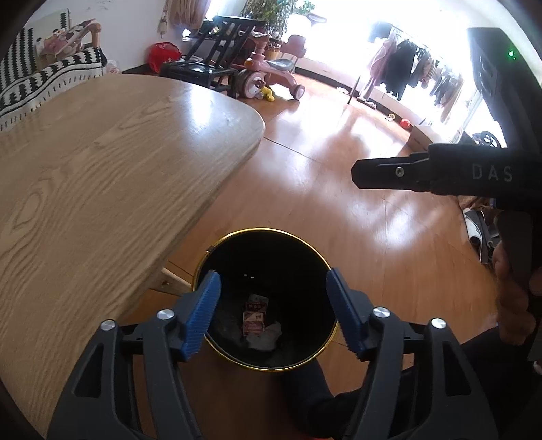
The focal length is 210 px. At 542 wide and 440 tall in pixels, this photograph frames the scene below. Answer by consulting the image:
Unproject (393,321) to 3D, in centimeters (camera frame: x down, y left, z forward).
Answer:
(3.8, -4.6, 6.3)

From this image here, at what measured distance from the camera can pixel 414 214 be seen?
1121 mm

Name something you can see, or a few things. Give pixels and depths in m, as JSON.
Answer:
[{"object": "crumpled white tissue", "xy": [265, 338], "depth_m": 0.456}, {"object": "wooden table", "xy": [99, 176], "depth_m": 0.136}, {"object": "clothes rack", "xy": [407, 70], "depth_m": 1.523}, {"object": "red carton", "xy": [254, 318], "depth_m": 0.481}]

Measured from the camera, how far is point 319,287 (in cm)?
39.3

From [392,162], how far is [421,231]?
48.97 inches

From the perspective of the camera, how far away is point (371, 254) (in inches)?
31.35

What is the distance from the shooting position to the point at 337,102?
210.3 centimetres

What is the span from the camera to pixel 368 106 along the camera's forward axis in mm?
2554

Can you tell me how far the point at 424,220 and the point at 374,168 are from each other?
4.503 ft

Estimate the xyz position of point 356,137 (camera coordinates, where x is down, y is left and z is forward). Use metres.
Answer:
(-0.670, -0.695, 1.524)

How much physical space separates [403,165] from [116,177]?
0.687 ft

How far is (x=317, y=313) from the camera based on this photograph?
15.73 inches

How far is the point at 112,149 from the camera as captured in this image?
157 millimetres

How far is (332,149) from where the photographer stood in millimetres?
1244

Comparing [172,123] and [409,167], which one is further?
[172,123]

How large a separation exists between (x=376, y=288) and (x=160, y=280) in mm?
727

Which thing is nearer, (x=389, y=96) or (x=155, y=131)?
(x=155, y=131)

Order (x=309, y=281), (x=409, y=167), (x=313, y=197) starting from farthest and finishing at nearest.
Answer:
(x=313, y=197) > (x=309, y=281) > (x=409, y=167)
